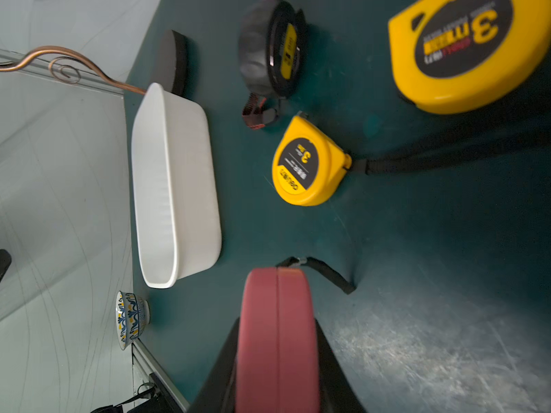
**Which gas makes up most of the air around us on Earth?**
Nitrogen

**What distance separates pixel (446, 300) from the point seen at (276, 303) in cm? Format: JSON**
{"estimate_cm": 11.5}

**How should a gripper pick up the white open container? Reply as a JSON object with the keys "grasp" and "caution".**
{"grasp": "pinch one of the long side walls near its middle, with one finger inside and one outside", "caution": "use gentle force so the thin wall does not bend, and keep it level when lifting"}

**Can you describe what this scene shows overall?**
The view looks over a dark green, somewhat scuffed surface holding yellow tape measures, a dark tape measure and a white open container. A small patterned bowl and a curved copper-coloured metal piece are near the left side, with a pale floor or wall beyond. A pink gripper part reaches in from the bottom.

